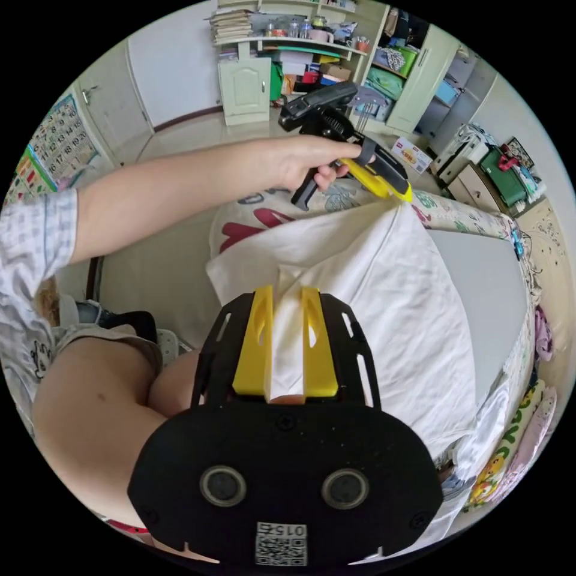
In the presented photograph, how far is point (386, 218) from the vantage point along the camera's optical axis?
22.5cm

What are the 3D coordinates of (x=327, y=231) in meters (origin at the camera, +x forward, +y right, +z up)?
(0.236, 0.058, 0.088)

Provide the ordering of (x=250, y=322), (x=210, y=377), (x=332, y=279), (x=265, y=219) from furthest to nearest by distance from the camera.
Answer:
(x=265, y=219) > (x=332, y=279) > (x=250, y=322) > (x=210, y=377)

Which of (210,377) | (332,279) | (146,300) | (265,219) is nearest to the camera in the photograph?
(210,377)

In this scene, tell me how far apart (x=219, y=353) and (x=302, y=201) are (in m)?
0.232

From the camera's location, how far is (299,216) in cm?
24.6

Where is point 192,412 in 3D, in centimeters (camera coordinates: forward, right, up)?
(4.4, -3.3, -4.2)

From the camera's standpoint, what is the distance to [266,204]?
0.836 ft

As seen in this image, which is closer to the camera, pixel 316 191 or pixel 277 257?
pixel 277 257

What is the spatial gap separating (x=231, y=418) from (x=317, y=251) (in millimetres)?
209

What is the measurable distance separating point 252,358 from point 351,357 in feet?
0.144

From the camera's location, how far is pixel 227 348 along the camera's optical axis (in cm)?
7.3

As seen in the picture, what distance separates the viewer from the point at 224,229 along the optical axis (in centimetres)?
25.3

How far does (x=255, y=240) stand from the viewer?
0.222 metres

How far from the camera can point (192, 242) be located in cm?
77.1

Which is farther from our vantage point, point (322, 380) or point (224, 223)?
point (224, 223)

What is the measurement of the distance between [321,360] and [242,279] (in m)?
0.165

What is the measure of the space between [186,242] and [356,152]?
871 millimetres

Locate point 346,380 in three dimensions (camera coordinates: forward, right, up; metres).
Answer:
(0.061, 0.023, -0.036)

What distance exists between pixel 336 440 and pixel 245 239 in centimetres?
23.3

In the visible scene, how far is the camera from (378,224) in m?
0.222

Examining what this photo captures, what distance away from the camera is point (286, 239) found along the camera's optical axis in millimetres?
225

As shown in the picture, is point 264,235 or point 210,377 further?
point 264,235
